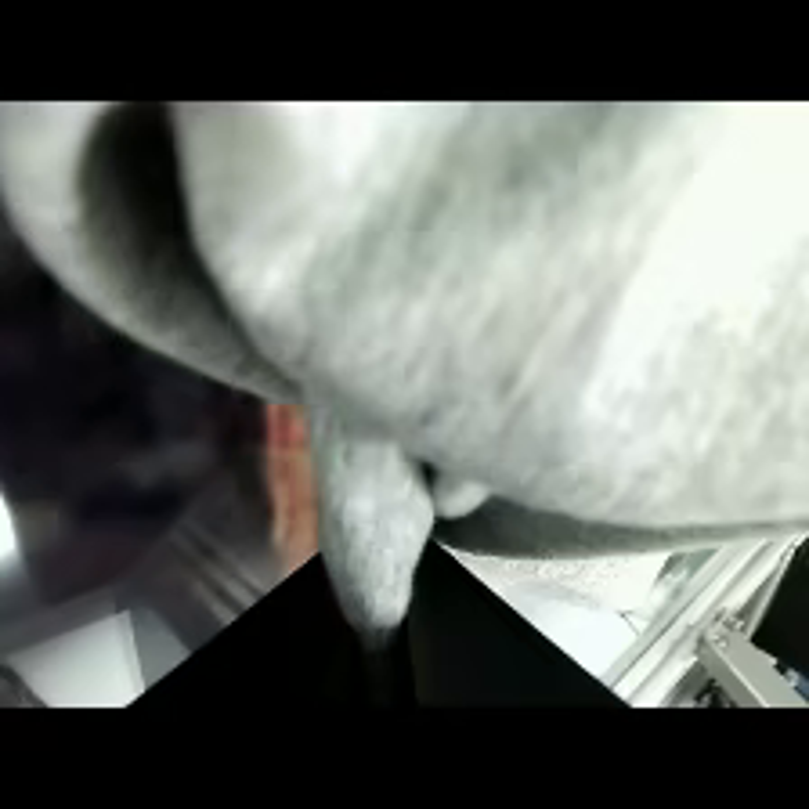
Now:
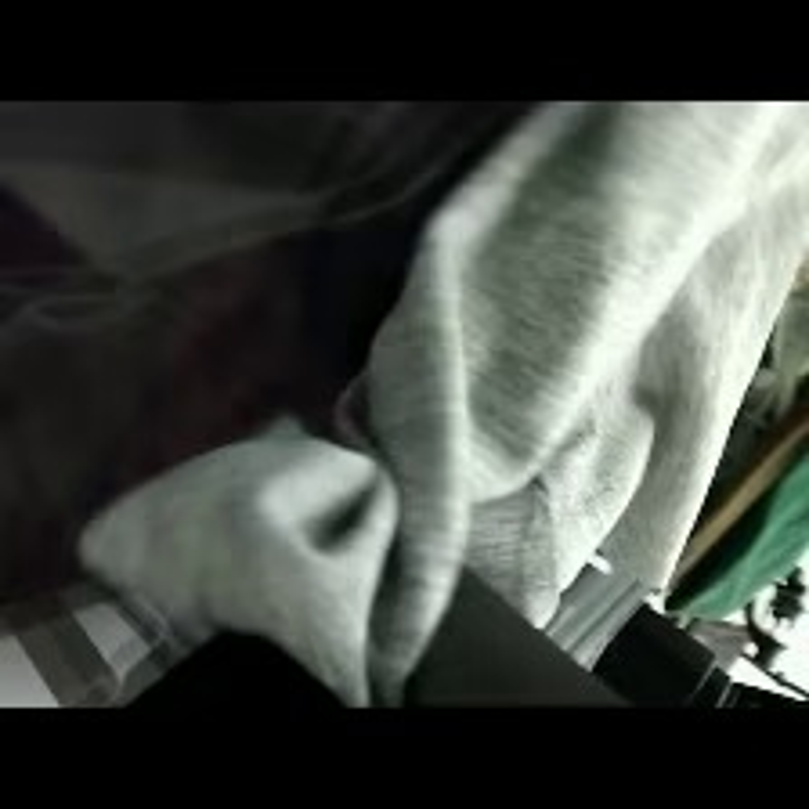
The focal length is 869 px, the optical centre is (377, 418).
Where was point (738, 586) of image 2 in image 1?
out of view
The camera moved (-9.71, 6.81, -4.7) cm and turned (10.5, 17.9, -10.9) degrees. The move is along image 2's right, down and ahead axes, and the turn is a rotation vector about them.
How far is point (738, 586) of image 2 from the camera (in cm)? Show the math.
Match in image 1: out of view, so can't triangulate
Estimated depth ~ 88.3 cm
